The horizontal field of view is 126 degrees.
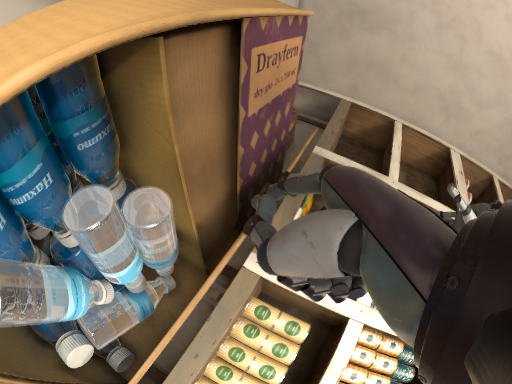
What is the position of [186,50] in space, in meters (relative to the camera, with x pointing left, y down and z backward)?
(0.055, -0.112, -0.154)

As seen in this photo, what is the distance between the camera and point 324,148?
3.164ft

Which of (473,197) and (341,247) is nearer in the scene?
(341,247)

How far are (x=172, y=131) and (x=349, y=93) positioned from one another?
1.443 m

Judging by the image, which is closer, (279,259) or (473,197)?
(279,259)

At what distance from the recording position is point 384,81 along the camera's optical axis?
112.3cm

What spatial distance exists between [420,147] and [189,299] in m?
1.480

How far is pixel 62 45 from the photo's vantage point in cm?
7.0

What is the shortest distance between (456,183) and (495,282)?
4.221 feet

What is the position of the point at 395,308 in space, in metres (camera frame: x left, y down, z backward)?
(-0.040, 0.033, -0.052)

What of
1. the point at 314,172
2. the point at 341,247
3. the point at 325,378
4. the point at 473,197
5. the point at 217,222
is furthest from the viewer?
the point at 473,197

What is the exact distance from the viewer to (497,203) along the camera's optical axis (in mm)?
287

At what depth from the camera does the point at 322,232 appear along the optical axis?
0.084 metres

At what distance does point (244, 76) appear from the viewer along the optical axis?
20.7cm

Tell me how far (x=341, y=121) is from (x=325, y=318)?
920 millimetres

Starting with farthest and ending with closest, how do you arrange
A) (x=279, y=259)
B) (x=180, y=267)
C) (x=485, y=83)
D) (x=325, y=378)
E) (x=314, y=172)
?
(x=485, y=83) > (x=325, y=378) > (x=180, y=267) > (x=314, y=172) > (x=279, y=259)

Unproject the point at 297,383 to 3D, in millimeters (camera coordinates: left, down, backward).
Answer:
(-148, 681, -619)

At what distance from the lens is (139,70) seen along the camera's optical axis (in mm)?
139

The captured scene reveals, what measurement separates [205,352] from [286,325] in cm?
24.6

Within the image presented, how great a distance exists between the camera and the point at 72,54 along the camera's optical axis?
0.062 m

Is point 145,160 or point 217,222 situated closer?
point 145,160

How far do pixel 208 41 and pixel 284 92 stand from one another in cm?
17.3

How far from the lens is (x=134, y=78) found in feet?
0.481
